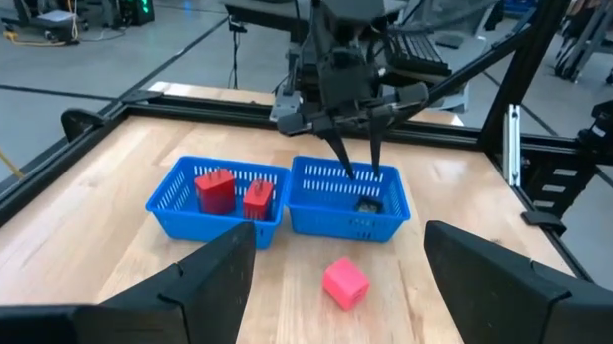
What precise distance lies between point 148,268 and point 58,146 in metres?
2.124

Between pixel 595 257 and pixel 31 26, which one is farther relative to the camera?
pixel 31 26

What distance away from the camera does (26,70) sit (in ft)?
9.267

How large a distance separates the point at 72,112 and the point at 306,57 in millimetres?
417

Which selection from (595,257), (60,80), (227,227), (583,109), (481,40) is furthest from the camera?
(583,109)

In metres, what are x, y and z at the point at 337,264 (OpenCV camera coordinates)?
(0.034, 0.101, 0.349)

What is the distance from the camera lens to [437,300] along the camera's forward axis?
14.13 inches

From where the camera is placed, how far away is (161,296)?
6.0 cm

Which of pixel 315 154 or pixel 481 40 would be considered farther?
pixel 481 40

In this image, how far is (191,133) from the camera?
604 millimetres

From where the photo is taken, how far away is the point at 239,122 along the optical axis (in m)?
0.639

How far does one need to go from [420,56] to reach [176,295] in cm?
85.1

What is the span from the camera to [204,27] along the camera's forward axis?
4.411 m

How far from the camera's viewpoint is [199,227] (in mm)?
375

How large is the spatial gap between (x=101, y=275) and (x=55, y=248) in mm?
75

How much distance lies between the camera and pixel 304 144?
0.610 m

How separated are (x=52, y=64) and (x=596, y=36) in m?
5.576

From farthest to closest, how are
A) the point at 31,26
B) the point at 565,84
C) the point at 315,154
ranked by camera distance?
the point at 565,84, the point at 31,26, the point at 315,154

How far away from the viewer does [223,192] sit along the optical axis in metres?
0.414

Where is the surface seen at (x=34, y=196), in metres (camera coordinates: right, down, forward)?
(-0.364, 0.033, 0.431)

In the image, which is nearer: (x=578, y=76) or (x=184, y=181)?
(x=184, y=181)

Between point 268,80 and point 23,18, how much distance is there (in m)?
2.740

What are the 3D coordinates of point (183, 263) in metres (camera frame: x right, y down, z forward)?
(-0.029, 0.021, 0.075)
